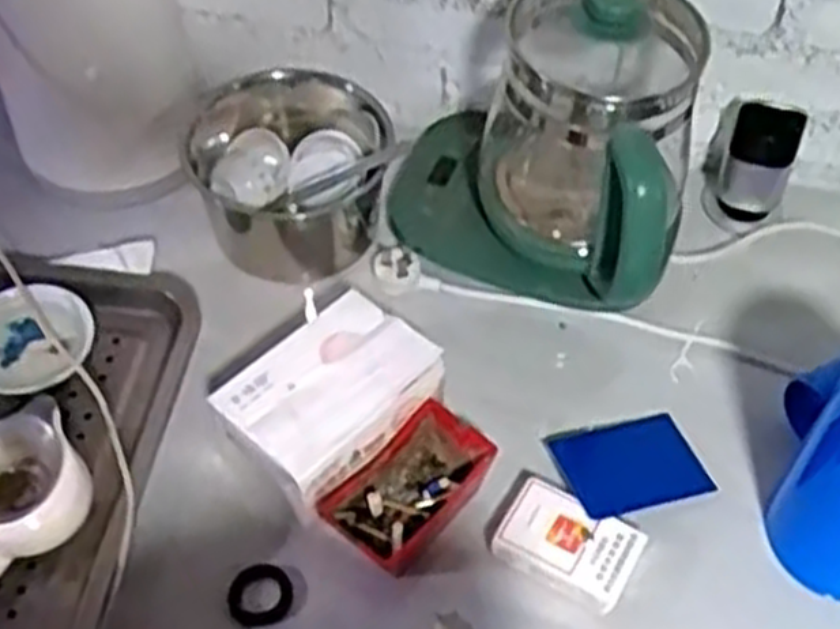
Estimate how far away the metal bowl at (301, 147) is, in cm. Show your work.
Edge pixels: (290, 67), (290, 283)
True size ≈ 16.7 cm
Size in the image = 283 - 67 = 216 px
Focal length ≈ 1070 px
Depth = focal length · true size / size in the image = 1070 · 16.7 / 216 = 82.7 cm
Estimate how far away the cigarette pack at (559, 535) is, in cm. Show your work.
Edge pixels: (502, 506), (631, 574)
True size ≈ 9.5 cm
Size in the image = √((631 - 502)² + (574 - 506)²) = 146 px
Depth = focal length · true size / size in the image = 1070 · 9.5 / 146 = 69.6 cm
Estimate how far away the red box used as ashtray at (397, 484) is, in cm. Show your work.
Edge pixels: (466, 421), (354, 544)
True size ≈ 11.2 cm
Size in the image = √((466 - 354)² + (544 - 421)²) = 166 px
Depth = focal length · true size / size in the image = 1070 · 11.2 / 166 = 72.2 cm
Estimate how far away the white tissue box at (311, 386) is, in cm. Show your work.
Edge pixels: (257, 452), (410, 325)
True size ≈ 13.4 cm
Size in the image = √((410 - 257)² + (452 - 325)²) = 199 px
Depth = focal length · true size / size in the image = 1070 · 13.4 / 199 = 72.1 cm
